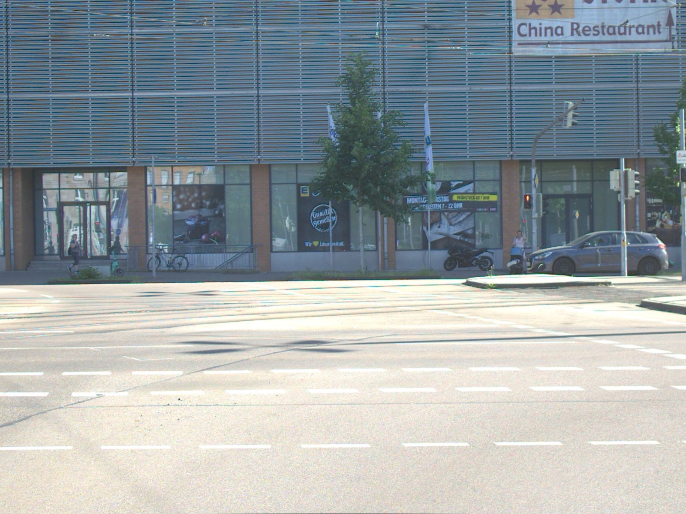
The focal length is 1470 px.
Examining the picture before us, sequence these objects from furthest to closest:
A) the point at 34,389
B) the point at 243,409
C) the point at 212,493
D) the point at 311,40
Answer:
the point at 311,40, the point at 34,389, the point at 243,409, the point at 212,493

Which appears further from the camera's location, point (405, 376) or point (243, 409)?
point (405, 376)

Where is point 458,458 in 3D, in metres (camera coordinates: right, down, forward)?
(0.78, 1.34, 9.85)

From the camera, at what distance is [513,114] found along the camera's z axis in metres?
62.3

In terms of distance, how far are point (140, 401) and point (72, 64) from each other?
170 ft

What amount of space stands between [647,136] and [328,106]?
13.5 metres

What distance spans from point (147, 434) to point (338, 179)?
4405cm

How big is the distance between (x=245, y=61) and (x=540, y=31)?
12.5 m

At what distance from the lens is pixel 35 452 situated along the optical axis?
9.91 meters

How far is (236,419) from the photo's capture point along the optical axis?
11.6 m

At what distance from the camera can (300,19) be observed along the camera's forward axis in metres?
62.4

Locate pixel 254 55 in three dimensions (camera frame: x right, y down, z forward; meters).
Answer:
(-3.75, -8.51, 62.53)

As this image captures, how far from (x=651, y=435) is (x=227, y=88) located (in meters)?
52.8

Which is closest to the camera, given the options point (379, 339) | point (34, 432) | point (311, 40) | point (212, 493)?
point (212, 493)

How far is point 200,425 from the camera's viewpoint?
439 inches

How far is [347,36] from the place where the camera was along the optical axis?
6239 centimetres

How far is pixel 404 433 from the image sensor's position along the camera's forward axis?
10946 mm

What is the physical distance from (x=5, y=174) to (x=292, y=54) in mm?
13553

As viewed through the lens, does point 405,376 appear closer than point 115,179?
Yes

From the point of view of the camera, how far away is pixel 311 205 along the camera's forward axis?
6319cm

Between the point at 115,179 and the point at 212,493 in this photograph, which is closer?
the point at 212,493

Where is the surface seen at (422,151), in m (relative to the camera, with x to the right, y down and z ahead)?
(2.89, -3.83, 53.72)

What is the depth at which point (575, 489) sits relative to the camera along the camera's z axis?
348 inches
